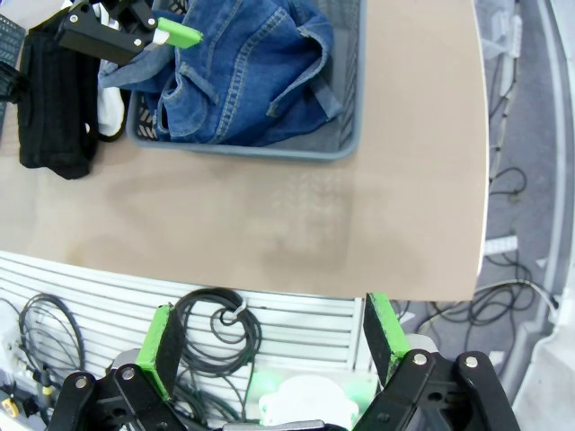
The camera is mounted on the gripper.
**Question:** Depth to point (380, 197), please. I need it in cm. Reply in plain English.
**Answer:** That's 39.1 centimetres.

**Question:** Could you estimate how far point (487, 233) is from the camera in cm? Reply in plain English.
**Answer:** The depth is 121.7 centimetres.

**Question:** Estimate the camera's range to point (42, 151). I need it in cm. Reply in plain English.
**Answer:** About 36.9 centimetres from the camera.

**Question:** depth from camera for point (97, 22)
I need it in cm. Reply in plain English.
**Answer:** It's about 14.7 centimetres away.

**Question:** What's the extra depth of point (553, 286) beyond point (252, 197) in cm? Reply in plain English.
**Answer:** Point (553, 286) is 77.2 centimetres farther back.

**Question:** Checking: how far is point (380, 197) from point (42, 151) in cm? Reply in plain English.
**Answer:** Just about 47.3 centimetres.

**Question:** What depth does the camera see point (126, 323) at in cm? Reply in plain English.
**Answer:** 60.0 centimetres or so.

